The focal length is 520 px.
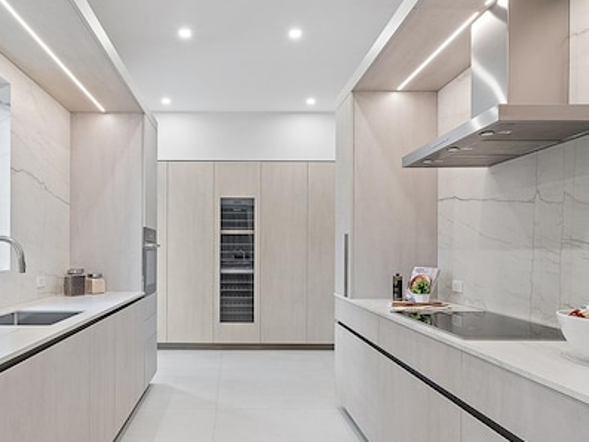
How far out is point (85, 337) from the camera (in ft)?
7.17

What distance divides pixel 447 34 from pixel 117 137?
2.30 meters

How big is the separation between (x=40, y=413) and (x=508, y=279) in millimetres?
2199

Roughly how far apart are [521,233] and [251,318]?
3823 millimetres

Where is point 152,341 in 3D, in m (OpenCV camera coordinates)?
(-1.18, 1.00, 4.10)

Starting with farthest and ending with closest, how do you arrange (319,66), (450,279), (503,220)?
(319,66) > (450,279) > (503,220)

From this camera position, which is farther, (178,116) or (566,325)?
(178,116)

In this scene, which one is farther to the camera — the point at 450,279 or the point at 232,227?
the point at 232,227

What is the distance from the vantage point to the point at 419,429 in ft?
7.00

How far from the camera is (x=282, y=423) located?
3.37 m

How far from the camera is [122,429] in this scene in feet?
9.96

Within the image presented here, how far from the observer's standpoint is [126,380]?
10.1ft

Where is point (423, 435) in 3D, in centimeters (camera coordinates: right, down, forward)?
(51, 86, 208)

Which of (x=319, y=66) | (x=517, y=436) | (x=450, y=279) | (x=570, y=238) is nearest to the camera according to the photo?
(x=517, y=436)

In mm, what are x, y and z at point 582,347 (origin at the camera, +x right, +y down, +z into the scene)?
(745, 336, 1429)

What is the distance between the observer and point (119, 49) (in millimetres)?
4172

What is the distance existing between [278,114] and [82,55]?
11.7 ft

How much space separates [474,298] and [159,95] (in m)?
3.82

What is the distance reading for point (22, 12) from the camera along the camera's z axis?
87.3 inches

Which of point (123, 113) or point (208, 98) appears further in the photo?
point (208, 98)

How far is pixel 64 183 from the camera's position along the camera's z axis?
3537 millimetres

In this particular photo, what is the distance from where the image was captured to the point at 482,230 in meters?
2.92

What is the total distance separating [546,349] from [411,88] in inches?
86.2
